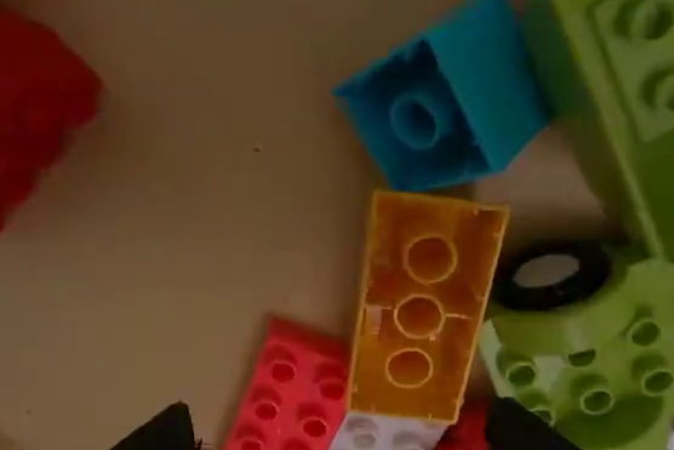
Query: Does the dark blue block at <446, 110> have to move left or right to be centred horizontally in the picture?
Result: left
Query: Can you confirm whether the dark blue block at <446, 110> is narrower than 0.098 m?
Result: Yes
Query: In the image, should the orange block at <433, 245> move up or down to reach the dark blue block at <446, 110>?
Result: up
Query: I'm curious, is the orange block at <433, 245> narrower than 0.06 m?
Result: Yes
